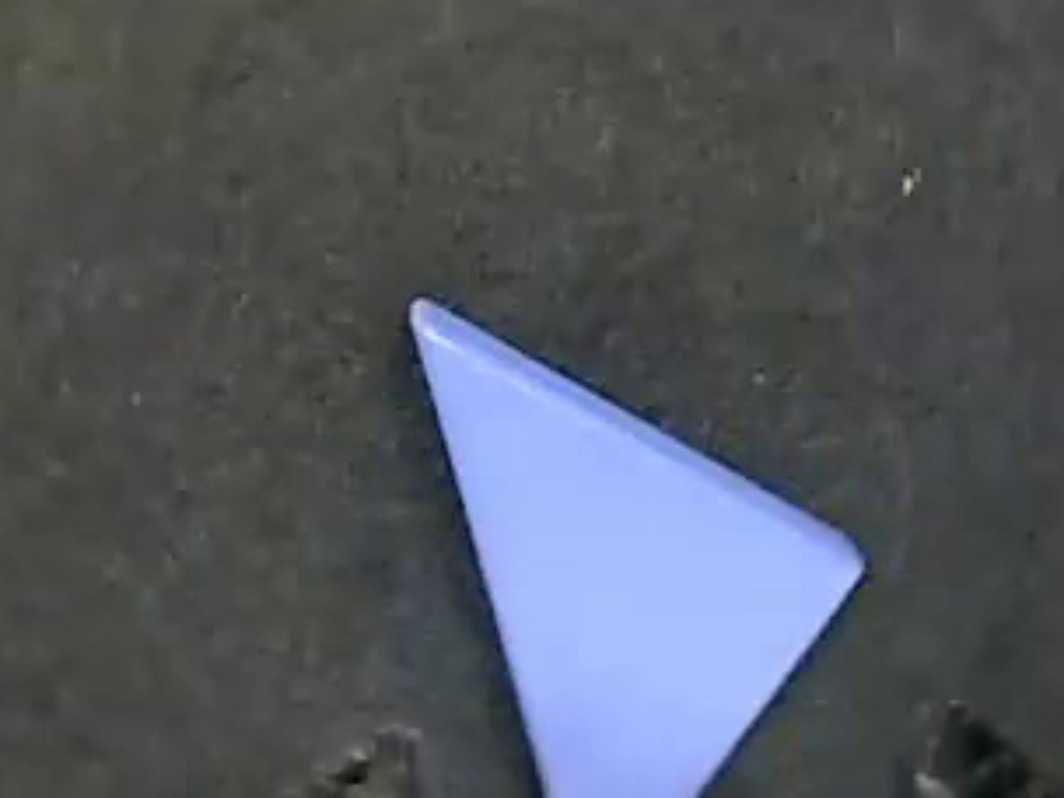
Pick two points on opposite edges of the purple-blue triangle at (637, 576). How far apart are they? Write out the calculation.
Physical span ≈ 3.5 cm
Endpoints: (490, 618), (827, 523)
Span in the image = √((827 − 490)² + (618 − 523)²) = 350 px
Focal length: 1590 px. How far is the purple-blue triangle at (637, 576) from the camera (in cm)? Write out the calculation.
Depth = focal length × physical span ÷ span in the image = 1590 × 3.5 ÷ 350 = 15.9 cm
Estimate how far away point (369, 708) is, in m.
0.16
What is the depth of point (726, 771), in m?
0.17
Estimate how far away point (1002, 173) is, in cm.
14.7
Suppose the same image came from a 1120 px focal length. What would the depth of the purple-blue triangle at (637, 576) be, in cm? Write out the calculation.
Depth = focal length × physical span ÷ span in the image = 1120 × 3.5 ÷ 350 = 11.2 cm
